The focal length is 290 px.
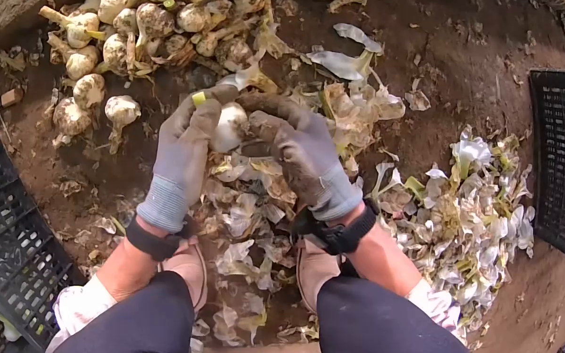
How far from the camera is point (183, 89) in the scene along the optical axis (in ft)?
1.354

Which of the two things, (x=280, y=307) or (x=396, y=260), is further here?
(x=280, y=307)

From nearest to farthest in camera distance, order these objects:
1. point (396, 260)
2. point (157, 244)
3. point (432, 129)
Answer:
point (157, 244) < point (396, 260) < point (432, 129)

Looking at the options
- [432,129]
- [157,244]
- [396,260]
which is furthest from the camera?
[432,129]

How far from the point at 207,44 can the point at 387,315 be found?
14.94 inches

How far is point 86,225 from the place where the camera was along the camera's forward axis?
1.563ft

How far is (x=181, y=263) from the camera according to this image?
45.1 cm

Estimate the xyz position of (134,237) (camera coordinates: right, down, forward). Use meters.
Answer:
(-0.149, 0.061, 0.264)

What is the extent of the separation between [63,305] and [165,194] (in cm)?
17.4

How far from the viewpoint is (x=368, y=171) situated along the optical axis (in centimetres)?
51.3

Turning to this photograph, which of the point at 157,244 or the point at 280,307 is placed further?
the point at 280,307

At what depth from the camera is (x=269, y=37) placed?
0.385m

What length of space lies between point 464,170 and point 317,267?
14.27 inches

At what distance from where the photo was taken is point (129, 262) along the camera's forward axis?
0.257 m

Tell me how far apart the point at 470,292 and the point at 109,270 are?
650 mm

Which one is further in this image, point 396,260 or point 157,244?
point 396,260

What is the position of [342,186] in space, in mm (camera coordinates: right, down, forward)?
(59, 9, 285)

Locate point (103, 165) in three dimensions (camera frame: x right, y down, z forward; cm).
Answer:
(-30.9, -2.6, 43.9)

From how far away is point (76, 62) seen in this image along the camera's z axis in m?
0.329

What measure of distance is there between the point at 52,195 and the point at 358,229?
0.545m

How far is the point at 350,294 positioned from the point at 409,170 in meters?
0.310

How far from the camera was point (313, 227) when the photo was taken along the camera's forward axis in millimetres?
337

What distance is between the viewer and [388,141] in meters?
0.491
